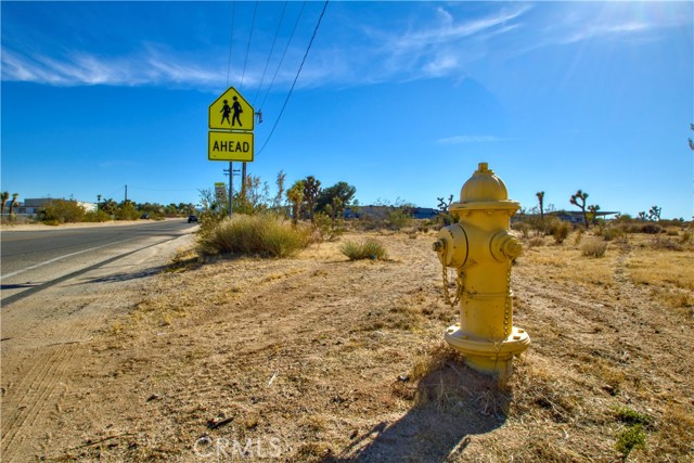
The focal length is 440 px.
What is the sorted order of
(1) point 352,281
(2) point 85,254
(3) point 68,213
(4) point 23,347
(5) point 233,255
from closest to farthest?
(4) point 23,347, (1) point 352,281, (5) point 233,255, (2) point 85,254, (3) point 68,213

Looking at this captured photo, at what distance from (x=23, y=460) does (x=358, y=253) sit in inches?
301

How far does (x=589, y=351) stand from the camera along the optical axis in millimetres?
3225

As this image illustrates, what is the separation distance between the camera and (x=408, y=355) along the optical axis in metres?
3.09

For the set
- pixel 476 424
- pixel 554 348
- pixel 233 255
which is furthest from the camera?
pixel 233 255

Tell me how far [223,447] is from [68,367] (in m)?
2.12

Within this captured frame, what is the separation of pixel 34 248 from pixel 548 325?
15.1 meters

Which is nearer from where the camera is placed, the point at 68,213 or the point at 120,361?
the point at 120,361

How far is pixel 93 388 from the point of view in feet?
9.89

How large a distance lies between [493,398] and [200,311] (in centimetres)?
364

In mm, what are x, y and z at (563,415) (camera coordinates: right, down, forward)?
(1076, 917, 2199)

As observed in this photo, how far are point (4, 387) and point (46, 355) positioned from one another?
70cm

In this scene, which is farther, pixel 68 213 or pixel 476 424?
pixel 68 213

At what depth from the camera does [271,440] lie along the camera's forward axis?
2104 millimetres

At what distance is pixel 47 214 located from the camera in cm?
4231

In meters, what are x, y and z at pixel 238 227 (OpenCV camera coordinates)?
(-2.41, -0.10, 9.79)

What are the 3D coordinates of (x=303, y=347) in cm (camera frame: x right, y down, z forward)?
(-33, 88, 337)

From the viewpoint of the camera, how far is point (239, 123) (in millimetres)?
11273

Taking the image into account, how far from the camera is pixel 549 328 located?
382cm

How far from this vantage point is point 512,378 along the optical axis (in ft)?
8.25

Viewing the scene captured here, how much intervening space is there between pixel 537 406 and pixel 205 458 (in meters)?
1.66

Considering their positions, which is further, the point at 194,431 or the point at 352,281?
the point at 352,281

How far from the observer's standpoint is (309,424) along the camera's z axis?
2.21 m
